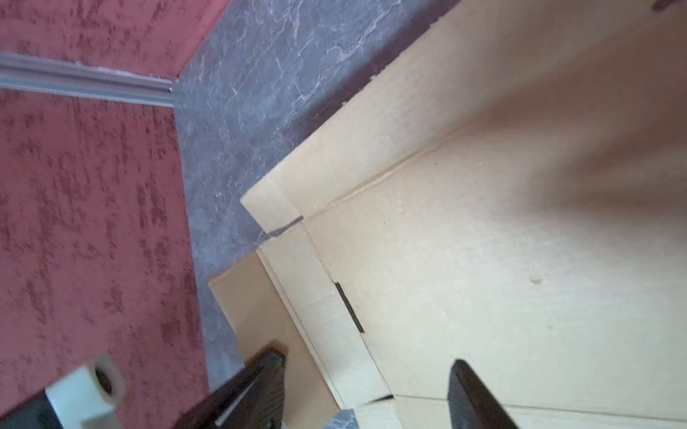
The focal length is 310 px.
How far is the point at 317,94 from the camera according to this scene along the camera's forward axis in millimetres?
268

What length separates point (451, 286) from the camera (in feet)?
0.534

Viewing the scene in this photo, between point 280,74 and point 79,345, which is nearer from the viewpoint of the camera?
point 280,74

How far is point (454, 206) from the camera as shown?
151mm

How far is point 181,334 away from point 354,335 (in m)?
0.501

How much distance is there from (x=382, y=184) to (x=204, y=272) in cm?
44.9

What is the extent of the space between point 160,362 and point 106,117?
16.37 inches

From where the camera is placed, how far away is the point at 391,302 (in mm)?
197

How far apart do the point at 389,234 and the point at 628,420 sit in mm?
129

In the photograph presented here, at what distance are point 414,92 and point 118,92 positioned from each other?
1.981 ft

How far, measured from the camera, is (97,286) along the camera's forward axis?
1.741ft

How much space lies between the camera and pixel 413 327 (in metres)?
0.190

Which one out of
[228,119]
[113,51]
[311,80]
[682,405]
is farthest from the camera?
[113,51]

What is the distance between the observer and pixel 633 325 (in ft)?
0.386

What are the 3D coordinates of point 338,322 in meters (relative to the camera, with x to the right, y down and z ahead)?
(-0.003, 0.074, 0.228)

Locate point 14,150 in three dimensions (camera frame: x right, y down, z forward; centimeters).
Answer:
(-48.3, -8.9, 48.3)

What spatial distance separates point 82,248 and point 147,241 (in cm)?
8.7

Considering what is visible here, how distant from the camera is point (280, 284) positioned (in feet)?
0.758

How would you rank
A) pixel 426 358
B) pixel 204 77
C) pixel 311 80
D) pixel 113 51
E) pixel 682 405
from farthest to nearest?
pixel 113 51
pixel 204 77
pixel 311 80
pixel 426 358
pixel 682 405

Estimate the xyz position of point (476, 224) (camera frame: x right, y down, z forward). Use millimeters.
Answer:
(65, 4, 146)

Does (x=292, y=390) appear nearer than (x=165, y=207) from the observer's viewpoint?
Yes

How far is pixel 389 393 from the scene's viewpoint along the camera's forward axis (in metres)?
0.230

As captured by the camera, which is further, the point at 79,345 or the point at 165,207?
the point at 165,207
